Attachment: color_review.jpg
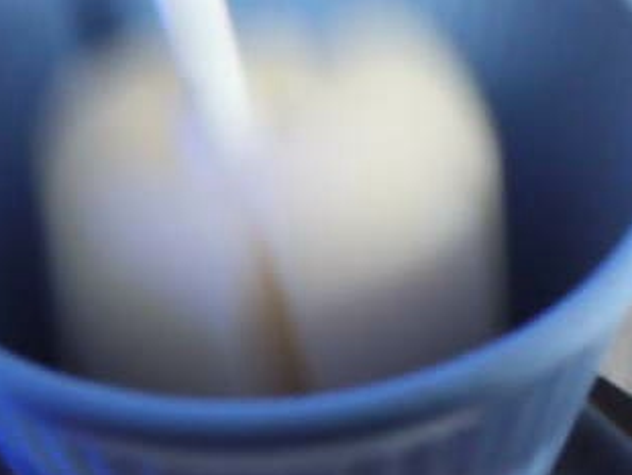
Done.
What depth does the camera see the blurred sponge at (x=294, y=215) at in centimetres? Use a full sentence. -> The blurred sponge at (x=294, y=215) sits 11.3 cm from the camera.
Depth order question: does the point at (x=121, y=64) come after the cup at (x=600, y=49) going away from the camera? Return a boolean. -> true
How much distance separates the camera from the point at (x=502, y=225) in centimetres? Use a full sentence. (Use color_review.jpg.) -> The camera is separated from the point at (x=502, y=225) by 11.7 cm.
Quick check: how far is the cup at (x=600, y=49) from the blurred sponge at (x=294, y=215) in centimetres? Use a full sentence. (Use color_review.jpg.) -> Measured point to point, the cup at (x=600, y=49) and the blurred sponge at (x=294, y=215) are 4.1 cm apart.
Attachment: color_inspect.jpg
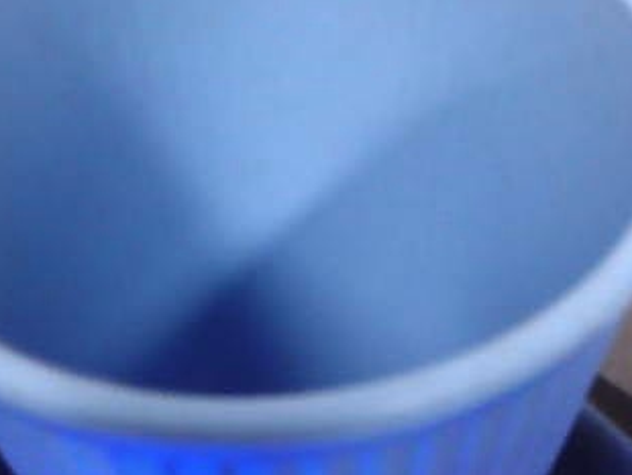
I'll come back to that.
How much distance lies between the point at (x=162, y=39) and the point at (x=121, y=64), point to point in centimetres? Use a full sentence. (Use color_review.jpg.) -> Going straight from the point at (x=162, y=39) to the point at (x=121, y=64) covers 0.6 cm.
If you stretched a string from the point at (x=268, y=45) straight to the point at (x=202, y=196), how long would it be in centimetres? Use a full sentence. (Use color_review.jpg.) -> Between the point at (x=268, y=45) and the point at (x=202, y=196), the distance is 2.2 cm.
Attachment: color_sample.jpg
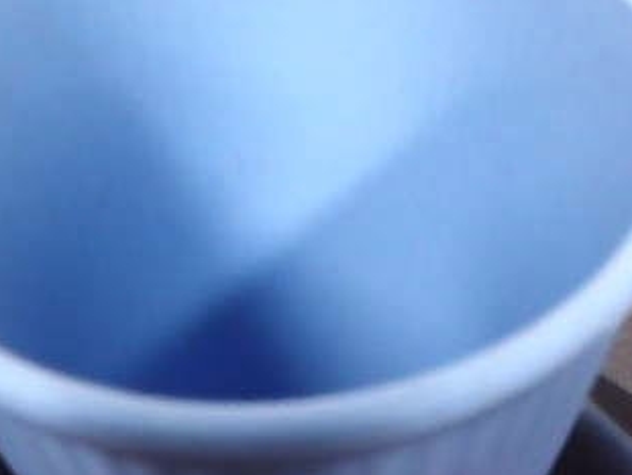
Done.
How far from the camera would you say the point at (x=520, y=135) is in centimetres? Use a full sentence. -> The range from the camera to the point at (x=520, y=135) is 10.4 cm.
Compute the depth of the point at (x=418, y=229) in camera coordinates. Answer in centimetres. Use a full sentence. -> Seen from the camera, the point at (x=418, y=229) lies at a depth of 12.6 cm.
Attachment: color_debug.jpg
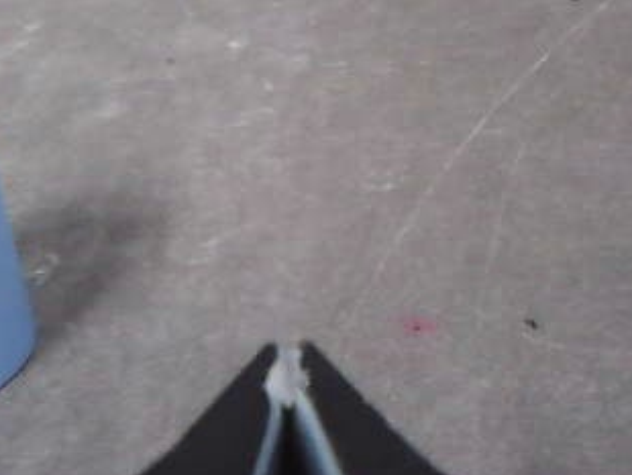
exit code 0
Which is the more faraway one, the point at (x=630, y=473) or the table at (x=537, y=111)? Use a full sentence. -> Of the two, the point at (x=630, y=473) and the table at (x=537, y=111), the farther is the table at (x=537, y=111).
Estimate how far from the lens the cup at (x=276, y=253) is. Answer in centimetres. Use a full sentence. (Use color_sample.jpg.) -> The cup at (x=276, y=253) sits 13.7 cm from the camera.
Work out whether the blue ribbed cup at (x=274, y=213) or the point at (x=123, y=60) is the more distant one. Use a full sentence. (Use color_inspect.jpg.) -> Of the blue ribbed cup at (x=274, y=213) and the point at (x=123, y=60), the more remote from the camera is the blue ribbed cup at (x=274, y=213).
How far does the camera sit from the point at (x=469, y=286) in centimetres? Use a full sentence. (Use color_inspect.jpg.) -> Seen from the camera, the point at (x=469, y=286) lies at a depth of 12.3 cm.
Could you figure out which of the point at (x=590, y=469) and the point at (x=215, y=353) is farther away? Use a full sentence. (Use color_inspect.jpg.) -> When the point at (x=590, y=469) and the point at (x=215, y=353) are compared by camera distance, the farther is the point at (x=215, y=353).
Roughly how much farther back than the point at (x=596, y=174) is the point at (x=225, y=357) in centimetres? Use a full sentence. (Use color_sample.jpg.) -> Seen from the camera, the point at (x=225, y=357) lies further off than the point at (x=596, y=174) by about 5.6 cm.
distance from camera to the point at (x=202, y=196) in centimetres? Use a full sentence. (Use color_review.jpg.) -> The z-distance from the camera to the point at (x=202, y=196) is 11.2 cm.
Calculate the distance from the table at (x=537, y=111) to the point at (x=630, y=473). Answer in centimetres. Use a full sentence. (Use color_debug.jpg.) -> Measured in 3D, the distance from the table at (x=537, y=111) to the point at (x=630, y=473) is 18.8 cm.
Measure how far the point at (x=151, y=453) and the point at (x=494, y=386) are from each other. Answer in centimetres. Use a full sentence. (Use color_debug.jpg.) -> Taking depth into account, the point at (x=151, y=453) and the point at (x=494, y=386) are 10.6 cm apart.
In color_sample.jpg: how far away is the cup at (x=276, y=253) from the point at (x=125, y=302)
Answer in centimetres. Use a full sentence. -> Taking depth into account, the point at (x=125, y=302) and the cup at (x=276, y=253) are 2.3 cm apart.
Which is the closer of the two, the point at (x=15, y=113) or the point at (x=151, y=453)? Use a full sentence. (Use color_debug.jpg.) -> The point at (x=15, y=113) and the point at (x=151, y=453) differ in depth, and the closer of them is the point at (x=151, y=453).
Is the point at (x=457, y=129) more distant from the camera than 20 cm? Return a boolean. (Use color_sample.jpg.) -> false
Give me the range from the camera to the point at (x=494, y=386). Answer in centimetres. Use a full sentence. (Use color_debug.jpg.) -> Measured from the camera, the point at (x=494, y=386) is 27.9 cm away.
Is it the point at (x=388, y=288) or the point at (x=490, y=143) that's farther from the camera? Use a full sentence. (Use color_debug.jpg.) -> Of the two, the point at (x=388, y=288) and the point at (x=490, y=143), the farther is the point at (x=490, y=143).
